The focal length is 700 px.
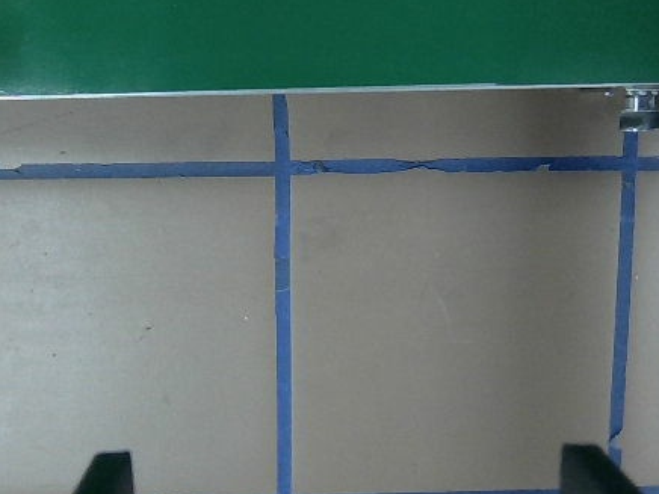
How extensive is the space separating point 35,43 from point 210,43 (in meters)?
0.096

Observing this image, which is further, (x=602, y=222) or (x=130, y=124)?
(x=602, y=222)

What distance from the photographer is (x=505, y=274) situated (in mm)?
501

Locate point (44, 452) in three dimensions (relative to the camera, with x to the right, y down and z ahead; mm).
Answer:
(-203, 147, 499)

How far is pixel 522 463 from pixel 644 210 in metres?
0.200

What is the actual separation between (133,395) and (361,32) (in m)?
0.294

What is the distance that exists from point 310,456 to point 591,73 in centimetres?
31.8

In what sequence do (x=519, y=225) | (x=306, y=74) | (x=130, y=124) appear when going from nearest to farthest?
(x=306, y=74) < (x=130, y=124) < (x=519, y=225)

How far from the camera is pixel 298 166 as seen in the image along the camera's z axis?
476 mm

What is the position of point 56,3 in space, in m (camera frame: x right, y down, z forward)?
(-0.149, -0.133, 0.371)

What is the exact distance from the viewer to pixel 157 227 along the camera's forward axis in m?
0.476

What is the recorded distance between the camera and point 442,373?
51.1 centimetres

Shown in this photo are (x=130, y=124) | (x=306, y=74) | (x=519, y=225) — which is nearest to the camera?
(x=306, y=74)

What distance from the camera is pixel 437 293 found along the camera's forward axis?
19.67 inches

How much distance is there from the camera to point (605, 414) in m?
0.526

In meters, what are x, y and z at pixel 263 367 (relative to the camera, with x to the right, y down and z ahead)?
(-0.047, 0.085, 0.500)

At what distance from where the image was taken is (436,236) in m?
0.492

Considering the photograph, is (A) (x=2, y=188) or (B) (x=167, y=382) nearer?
(A) (x=2, y=188)

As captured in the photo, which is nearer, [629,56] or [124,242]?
[629,56]

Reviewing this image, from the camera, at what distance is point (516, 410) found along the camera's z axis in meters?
0.520

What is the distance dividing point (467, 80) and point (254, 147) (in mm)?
150

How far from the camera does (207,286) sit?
0.486 m

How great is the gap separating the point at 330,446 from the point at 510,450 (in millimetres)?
131
